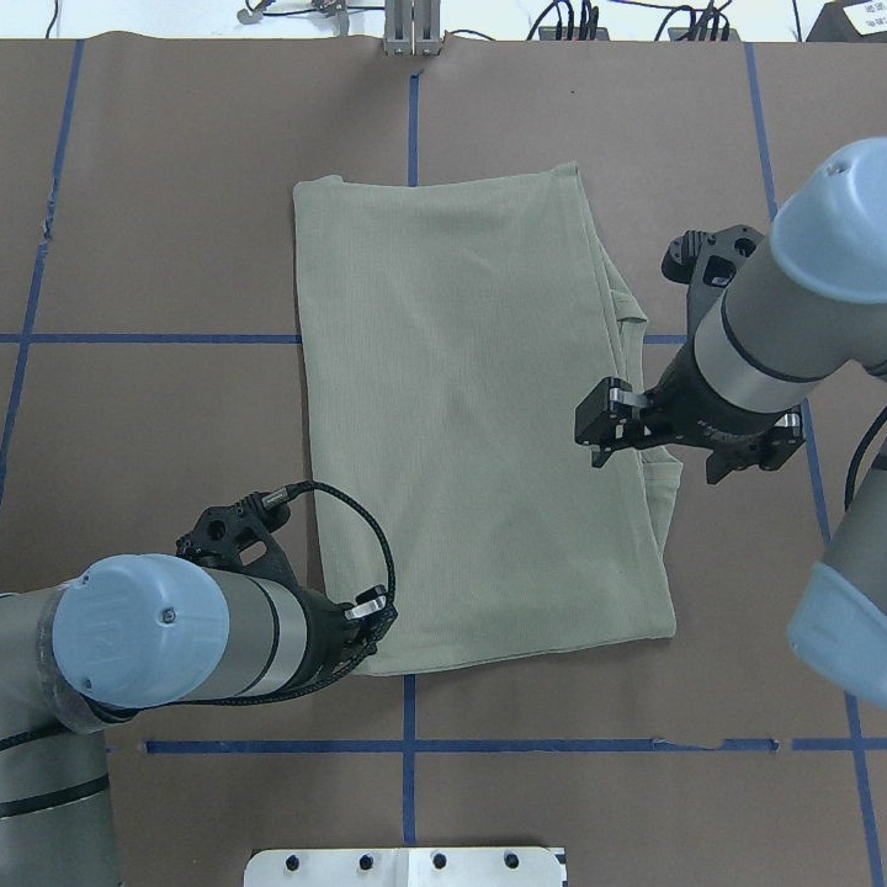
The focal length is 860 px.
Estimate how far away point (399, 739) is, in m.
0.760
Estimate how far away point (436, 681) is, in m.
0.777
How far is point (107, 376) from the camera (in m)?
0.886
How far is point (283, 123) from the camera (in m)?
0.991
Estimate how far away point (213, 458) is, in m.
0.853
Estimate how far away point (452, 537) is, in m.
0.817
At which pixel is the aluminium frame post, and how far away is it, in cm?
(412, 27), 99.1 cm
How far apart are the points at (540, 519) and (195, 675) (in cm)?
44.4
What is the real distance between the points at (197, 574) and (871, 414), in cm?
71.1
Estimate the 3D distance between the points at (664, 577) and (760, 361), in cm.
38.2
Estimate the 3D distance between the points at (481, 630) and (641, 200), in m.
0.517
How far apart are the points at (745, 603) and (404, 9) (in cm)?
73.0
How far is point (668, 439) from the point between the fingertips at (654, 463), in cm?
8.9
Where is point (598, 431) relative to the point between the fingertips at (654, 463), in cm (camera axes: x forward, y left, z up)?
-6.9, 5.8, 2.4
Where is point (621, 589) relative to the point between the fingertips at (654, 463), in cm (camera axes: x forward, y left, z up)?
11.3, 0.2, -11.8
